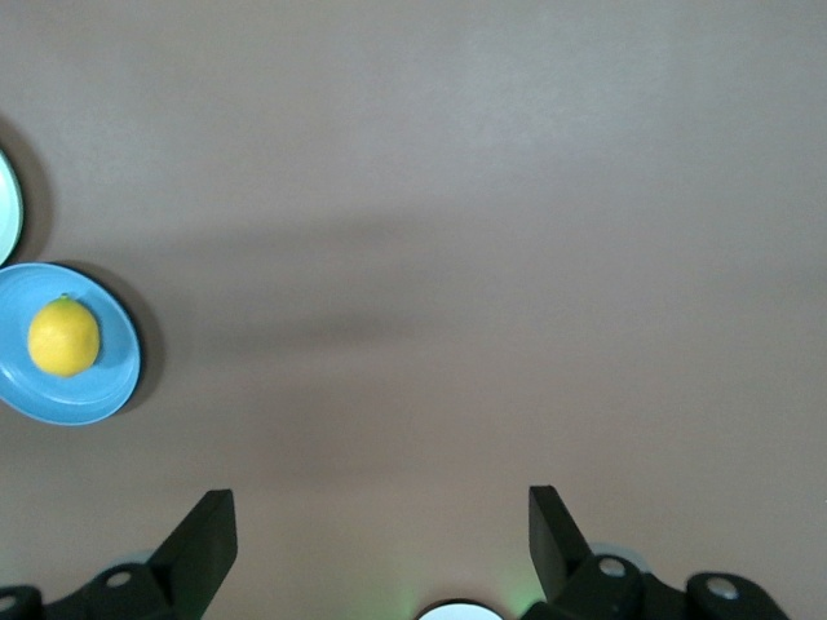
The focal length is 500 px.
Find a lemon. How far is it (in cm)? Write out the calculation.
Position in the image: (65, 336)
Endpoints: (37, 366), (91, 312)
Apparent size = sqrt((91 - 37)^2 + (366 - 312)^2) = 76 px
Physical size: about 8.1 cm
Depth = focal length * physical size / apparent size = 500 * 8.1 / 76 = 53.3 cm
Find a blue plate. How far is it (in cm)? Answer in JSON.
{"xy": [87, 397], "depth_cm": 60.5}
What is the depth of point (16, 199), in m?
0.527
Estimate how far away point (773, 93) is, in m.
0.482
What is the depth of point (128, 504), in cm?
65.9
